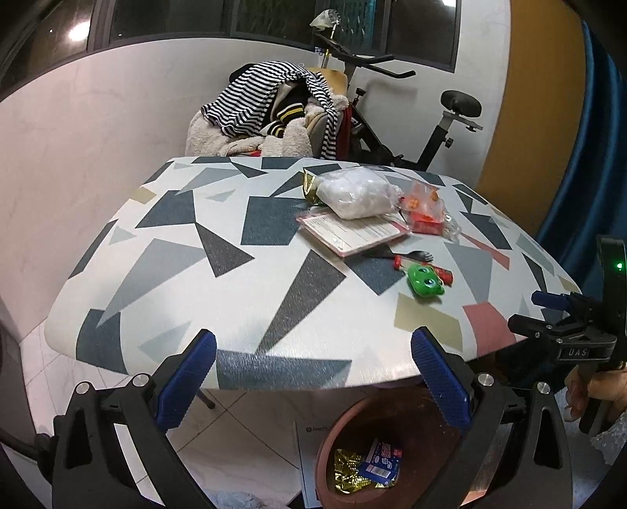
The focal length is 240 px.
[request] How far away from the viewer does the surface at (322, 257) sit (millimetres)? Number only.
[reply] 303
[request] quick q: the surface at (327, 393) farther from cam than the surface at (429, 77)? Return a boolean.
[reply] false
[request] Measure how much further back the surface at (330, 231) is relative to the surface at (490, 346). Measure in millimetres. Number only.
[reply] 102
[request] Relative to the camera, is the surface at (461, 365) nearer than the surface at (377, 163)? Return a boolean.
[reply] true
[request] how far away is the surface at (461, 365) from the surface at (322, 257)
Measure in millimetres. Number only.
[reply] 238
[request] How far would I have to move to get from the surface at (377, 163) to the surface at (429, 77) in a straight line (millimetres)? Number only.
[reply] 687
